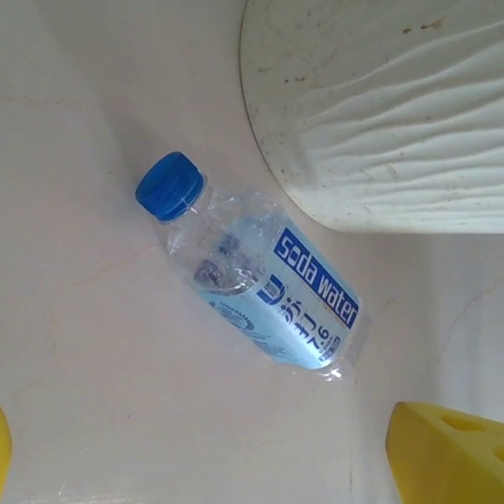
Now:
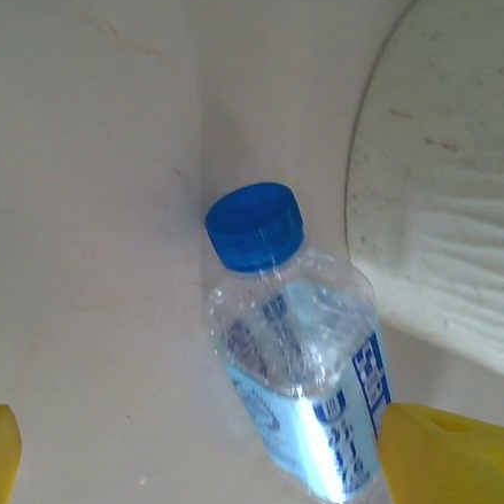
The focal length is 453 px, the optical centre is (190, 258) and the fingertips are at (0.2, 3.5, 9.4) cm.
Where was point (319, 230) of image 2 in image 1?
[241, 176]
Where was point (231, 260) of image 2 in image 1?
[159, 213]
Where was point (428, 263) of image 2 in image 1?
[328, 168]
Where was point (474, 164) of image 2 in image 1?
[318, 84]
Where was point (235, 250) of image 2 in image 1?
[157, 205]
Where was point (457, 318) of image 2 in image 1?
[369, 200]
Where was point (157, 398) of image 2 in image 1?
[158, 334]
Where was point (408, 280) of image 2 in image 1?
[324, 187]
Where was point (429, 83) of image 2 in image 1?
[273, 40]
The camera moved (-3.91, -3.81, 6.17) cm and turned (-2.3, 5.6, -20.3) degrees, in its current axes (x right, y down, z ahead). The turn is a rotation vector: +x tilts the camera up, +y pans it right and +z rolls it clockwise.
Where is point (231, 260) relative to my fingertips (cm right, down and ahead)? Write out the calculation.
Match in image 1: (159, 213)
Lens distortion: small
Without the rotation = (159, 213) rotated by (2.3, -5.6, 20.3) degrees = (136, 178)
Parallax in x = 136 − 231 = -95 px
Pixels from centre = 136 − 190 = -54 px
Depth = (focal length × move right − pixels from centre × move ahead) / parallax = (453 × (-3.91) − (-54) × 6.17) / (-95) = (-1771.23 − (-333.18)) / (-95) = -1438.05 / (-95) = 15.1 cm
Right of the camera = (x − centre x) × depth / focal length = (231 − 190) × 15.1 / 453 = 1.4 cm
Down from the camera = (y − centre y) × depth / focal length = (260 − 258) × 15.1 / 453 = 0.1 cm
Offset = (right, down, depth) − fingertips = (1.4, 0.1, 15.1) − (0.2, 3.5, 9.4) = (1.2, -3.4, 5.7) cm
Between the fingers? no
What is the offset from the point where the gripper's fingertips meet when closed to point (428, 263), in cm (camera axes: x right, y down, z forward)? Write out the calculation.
Match in image 1: (328, 168)
Lens distortion: small
Without the rotation = (328, 168) rotated by (2.3, -5.6, 20.3) degrees = (308, 197)
Parallax in x = 308 − 428 = -120 px
Pixels from centre = 308 − 190 = 118 px
Depth = (focal length × move right − pixels from centre × move ahead) / parallax = (453 × (-3.91) − 118 × 6.17) / (-120) = (-1771.23 − 728.06) / (-120) = -2499.29 / (-120) = 20.8 cm
Right of the camera ≈ 11.1 cm
Down from the camera ≈ 0.2 cm
Offset = (right, down, depth) − fingertips = (11.1, 0.2, 20.8) − (0.2, 3.5, 9.4) = (10.9, -3.3, 11.4) cm
Between the fingers? no
